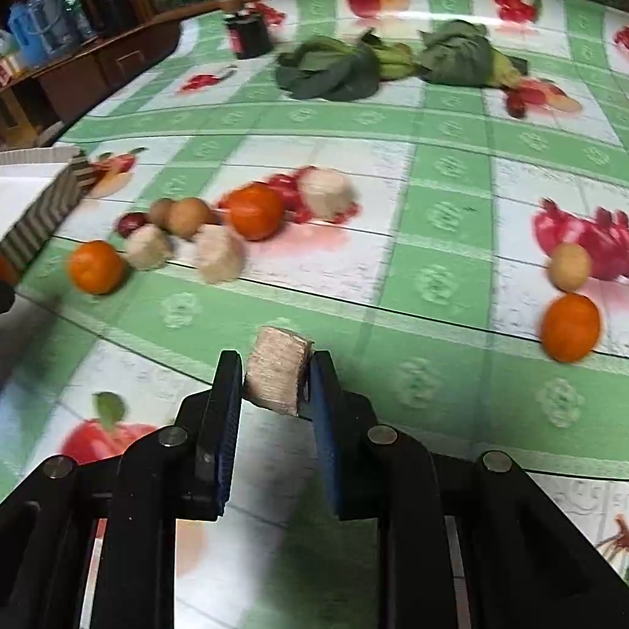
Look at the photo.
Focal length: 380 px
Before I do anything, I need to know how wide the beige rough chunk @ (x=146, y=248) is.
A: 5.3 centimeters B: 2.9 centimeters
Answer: B
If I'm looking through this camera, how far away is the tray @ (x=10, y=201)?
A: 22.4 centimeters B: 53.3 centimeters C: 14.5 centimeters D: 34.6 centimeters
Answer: D
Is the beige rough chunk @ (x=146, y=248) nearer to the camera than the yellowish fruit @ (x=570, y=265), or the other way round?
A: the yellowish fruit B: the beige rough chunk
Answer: A
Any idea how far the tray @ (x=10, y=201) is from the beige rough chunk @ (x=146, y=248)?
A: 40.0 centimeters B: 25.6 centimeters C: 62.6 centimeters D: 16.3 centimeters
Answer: B
